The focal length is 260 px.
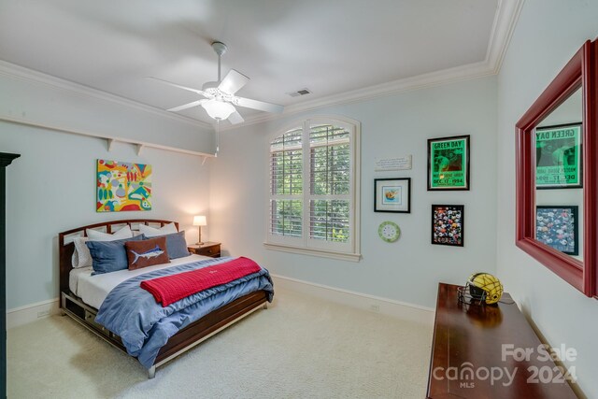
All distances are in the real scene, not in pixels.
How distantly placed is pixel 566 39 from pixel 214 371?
9.61ft

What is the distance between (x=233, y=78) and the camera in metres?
2.09

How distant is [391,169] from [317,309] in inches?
77.6

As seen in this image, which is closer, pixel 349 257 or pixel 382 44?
pixel 382 44

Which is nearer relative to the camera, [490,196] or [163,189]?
[490,196]

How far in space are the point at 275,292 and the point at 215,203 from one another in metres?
2.01

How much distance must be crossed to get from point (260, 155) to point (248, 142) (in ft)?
1.20

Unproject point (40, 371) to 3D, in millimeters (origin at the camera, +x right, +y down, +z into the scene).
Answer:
(-2089, 1390, 2115)

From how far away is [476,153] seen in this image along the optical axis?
267 cm

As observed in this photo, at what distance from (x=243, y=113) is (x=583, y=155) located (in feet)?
13.2

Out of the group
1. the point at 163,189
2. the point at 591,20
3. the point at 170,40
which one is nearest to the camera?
the point at 591,20

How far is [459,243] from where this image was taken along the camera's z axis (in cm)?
276

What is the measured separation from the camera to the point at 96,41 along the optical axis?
2281 mm

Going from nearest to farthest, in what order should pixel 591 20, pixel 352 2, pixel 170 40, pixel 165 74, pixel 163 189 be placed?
pixel 591 20 → pixel 352 2 → pixel 170 40 → pixel 165 74 → pixel 163 189

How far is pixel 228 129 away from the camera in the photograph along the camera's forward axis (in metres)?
4.66

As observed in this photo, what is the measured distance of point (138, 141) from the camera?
3711 mm

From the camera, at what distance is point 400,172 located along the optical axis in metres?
3.09

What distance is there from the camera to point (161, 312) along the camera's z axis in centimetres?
214

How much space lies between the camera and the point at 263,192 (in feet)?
13.8

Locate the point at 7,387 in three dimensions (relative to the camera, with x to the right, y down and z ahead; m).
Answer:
(-2.16, 1.40, 1.95)

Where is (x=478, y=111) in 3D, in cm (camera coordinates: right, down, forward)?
(184, -90, 268)

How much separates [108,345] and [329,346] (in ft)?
6.91

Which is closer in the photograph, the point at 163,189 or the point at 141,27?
the point at 141,27
